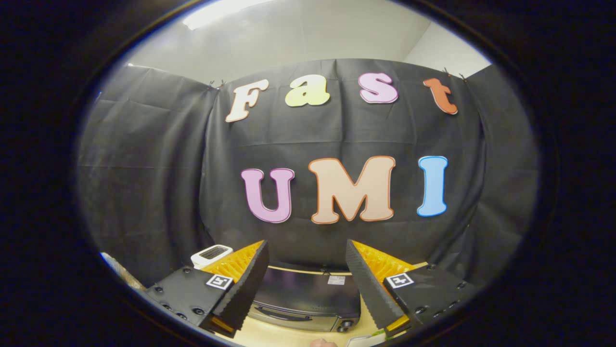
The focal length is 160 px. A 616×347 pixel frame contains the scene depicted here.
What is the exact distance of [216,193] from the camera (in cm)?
82.8

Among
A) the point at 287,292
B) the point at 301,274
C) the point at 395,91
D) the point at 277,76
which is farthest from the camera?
the point at 277,76

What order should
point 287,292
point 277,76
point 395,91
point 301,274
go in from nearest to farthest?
1. point 287,292
2. point 301,274
3. point 395,91
4. point 277,76

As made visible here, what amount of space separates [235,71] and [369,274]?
1444 millimetres

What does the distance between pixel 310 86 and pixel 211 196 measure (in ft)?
3.015

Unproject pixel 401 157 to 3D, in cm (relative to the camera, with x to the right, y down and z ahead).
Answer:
(39.6, -11.4, 61.5)

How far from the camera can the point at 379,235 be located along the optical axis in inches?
25.37

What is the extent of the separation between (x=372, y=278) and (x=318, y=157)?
0.642 m

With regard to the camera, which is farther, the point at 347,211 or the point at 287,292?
the point at 347,211

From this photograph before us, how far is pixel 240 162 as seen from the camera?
0.781m

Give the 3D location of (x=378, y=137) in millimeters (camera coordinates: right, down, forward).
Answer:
(296, -215, 635)

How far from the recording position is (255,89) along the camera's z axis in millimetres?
764

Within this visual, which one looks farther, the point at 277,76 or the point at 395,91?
the point at 277,76

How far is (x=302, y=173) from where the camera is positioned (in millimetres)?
706

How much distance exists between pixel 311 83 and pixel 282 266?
3.749ft

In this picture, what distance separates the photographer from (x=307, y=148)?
69.8 cm

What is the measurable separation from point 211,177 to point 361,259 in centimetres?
97.5

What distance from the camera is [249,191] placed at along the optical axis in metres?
0.773

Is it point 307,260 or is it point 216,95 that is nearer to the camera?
point 307,260

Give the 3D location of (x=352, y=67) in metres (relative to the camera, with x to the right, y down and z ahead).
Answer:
(0.231, -0.724, 0.642)

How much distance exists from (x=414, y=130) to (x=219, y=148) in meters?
1.059

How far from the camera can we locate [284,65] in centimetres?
73.1

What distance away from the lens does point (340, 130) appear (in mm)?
664
